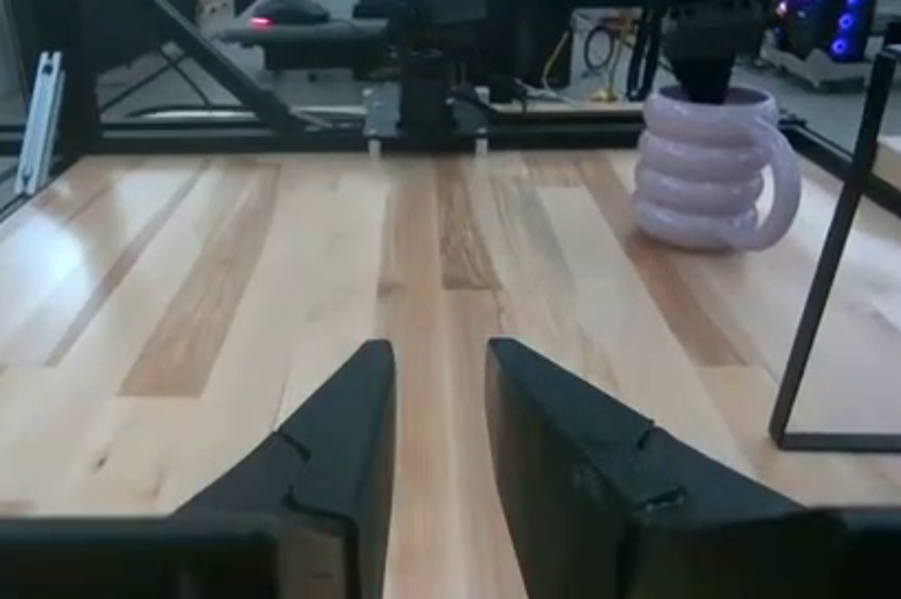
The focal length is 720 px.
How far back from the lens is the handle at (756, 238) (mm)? Roughly 464 millimetres
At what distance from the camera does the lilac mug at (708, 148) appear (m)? Roughly 0.471 metres
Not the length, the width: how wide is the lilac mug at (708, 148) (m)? Roughly 0.108 metres
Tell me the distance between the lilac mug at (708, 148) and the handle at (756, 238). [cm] Roughly 6.6 centimetres
